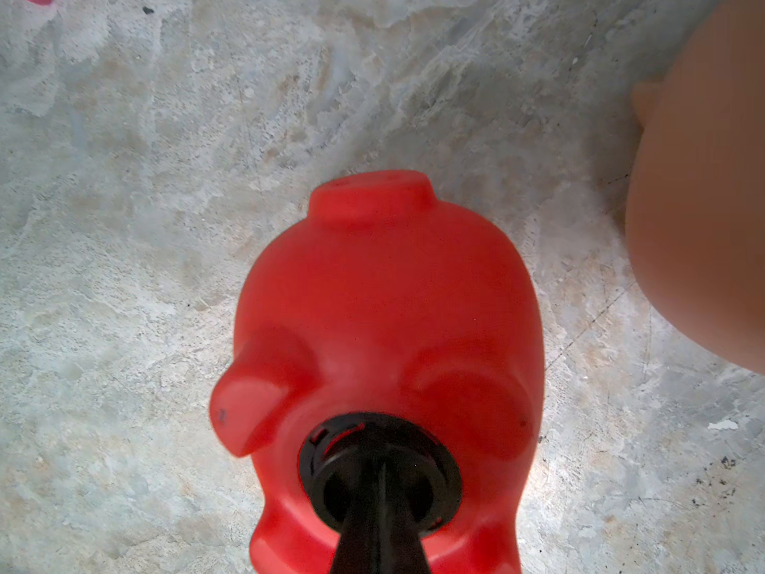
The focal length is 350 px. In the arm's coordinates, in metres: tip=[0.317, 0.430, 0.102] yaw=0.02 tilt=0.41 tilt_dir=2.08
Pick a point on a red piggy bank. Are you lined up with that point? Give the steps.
Red piggy bank: pixel (389, 316)
Spot straight below the gripper: (409, 371)
Error right in the picture ≈ 0.005 m, after correcting for the viewing angle (in raw pixels, the point is left of the landing spot)
Error up in the picture ≈ 0.045 m
Picture right, in the arm's axes = (cos(yaw), sin(yaw)) = (cos(0.02), sin(0.02)) = (1.000, 0.020)
Picture up, in the arm's axes = (-sin(yaw), cos(yaw)) = (-0.020, 1.000)
Move = error right × picture right + error up × picture up = 0.005 × (1.000, 0.020) + 0.045 × (-0.020, 1.000) = (0.004, 0.045) m
Target = tip + move = (0.317, 0.430) + (0.004, 0.045) = (0.321, 0.475) m
Distance to move = √(0.004² + 0.045²) = 0.045 m
Lined up (within 0.02 m)? 0.045 ≥ 0.02, so no
